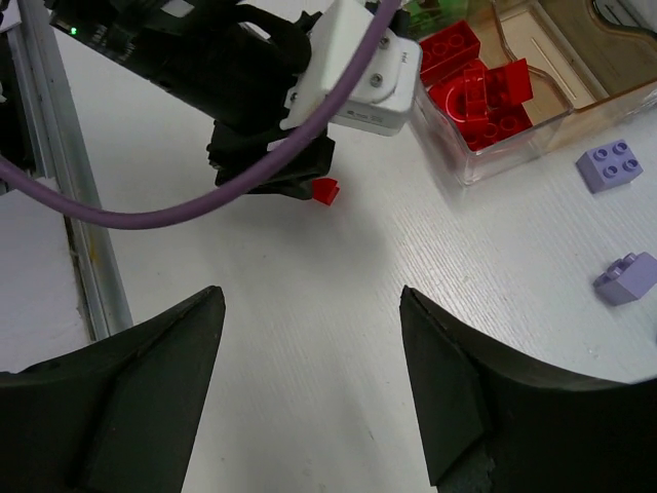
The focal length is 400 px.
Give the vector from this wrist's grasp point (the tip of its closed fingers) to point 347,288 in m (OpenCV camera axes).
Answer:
(0.022, 0.013, 0.192)

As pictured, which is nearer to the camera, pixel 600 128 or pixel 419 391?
pixel 419 391

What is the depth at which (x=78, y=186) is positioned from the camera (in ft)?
1.361

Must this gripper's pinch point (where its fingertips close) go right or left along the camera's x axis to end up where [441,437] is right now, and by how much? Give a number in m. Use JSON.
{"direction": "right", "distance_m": 0.034}

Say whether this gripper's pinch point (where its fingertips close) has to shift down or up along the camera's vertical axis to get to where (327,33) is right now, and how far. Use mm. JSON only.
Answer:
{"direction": "up", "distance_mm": 122}

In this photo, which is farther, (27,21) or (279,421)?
(27,21)

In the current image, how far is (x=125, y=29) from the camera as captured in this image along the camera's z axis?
7.20 inches

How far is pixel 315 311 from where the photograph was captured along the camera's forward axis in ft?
1.112

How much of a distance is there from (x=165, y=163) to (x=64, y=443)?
0.386 meters

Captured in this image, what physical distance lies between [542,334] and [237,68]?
11.17 inches

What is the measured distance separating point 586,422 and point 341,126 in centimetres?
36.8

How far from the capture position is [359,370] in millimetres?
320

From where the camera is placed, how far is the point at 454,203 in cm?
34.9

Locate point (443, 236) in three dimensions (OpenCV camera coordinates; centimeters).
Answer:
(9.8, -1.3, 34.1)

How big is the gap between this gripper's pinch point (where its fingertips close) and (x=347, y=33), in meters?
0.123

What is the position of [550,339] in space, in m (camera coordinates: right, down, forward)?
(0.170, 0.067, 0.306)

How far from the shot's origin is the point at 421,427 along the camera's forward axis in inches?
4.71

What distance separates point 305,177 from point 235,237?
0.450 feet

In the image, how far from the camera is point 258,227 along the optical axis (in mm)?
370

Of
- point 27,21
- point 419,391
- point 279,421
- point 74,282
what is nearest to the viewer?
point 419,391

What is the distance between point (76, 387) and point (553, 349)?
0.324 metres

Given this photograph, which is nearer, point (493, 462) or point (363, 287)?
point (493, 462)

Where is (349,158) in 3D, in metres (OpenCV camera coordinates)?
(0.019, -0.088, 0.376)

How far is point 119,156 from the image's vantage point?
16.44 inches

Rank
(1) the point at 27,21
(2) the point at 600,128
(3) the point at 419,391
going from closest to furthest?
(3) the point at 419,391
(2) the point at 600,128
(1) the point at 27,21

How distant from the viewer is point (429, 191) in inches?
13.98

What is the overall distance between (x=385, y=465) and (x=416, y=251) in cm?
16.9
